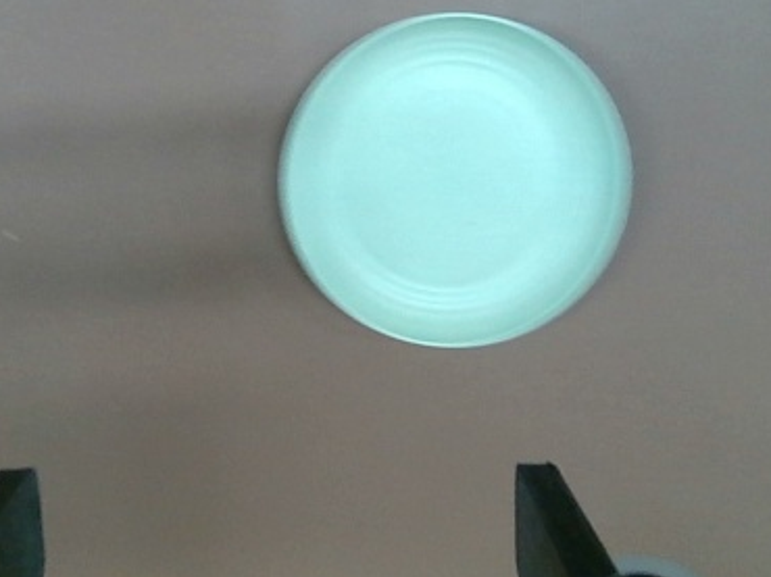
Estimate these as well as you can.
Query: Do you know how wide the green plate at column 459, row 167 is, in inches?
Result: I'd say 9.1 in.
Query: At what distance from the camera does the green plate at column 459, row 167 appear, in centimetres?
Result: Close to 54.4 cm.
